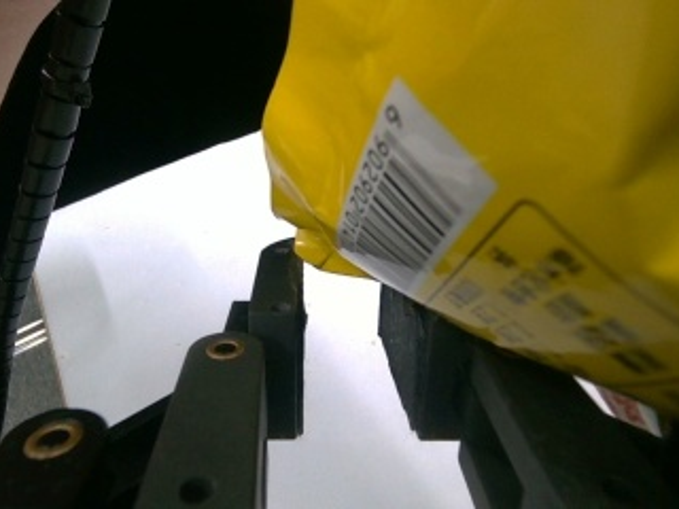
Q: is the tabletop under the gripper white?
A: yes, it's white
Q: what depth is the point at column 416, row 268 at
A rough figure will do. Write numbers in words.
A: Sixty-eight millimetres.
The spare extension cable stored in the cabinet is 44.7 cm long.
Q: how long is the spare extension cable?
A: 44.7 cm
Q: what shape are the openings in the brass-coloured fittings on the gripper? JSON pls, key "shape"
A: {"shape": "round"}
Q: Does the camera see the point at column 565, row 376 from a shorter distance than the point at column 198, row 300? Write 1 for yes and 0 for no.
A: 1
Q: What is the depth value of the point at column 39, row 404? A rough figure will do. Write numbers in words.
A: Nine hundred eighty-one millimetres.
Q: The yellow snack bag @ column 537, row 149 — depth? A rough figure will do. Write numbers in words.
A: Fifty-seven millimetres.
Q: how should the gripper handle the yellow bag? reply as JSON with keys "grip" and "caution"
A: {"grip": "close the jaws gently on a firm part of the bag", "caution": "the packaging is flexible, so avoid squeezing hard or puncturing it"}
